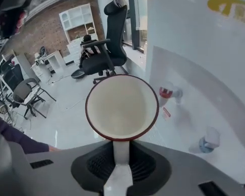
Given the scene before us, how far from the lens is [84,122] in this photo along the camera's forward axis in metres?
0.889

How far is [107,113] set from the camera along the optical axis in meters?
0.097

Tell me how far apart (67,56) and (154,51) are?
11.726ft

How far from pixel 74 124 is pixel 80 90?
697 millimetres

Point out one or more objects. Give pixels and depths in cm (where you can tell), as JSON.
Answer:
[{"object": "blue tap", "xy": [208, 143]}, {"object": "cup", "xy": [121, 107], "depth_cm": 10.0}, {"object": "dispenser", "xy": [215, 50]}]

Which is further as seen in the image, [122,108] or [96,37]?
[96,37]

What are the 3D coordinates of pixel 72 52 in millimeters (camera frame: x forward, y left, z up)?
(2244, 1790, 1617)

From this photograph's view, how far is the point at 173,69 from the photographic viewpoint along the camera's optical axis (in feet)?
0.396

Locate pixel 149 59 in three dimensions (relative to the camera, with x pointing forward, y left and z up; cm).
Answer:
(16.9, -6.4, 9.4)

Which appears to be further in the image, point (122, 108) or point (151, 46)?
point (151, 46)

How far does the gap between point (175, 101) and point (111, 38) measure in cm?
104.7

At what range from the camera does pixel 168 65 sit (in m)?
0.127

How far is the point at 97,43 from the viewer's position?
1.819ft

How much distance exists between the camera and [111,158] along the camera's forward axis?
3.15 inches

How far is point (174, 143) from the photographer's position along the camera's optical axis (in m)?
0.186

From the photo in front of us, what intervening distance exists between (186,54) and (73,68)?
111.17 inches

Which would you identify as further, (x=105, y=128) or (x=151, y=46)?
(x=151, y=46)

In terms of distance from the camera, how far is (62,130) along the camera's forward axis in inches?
33.29
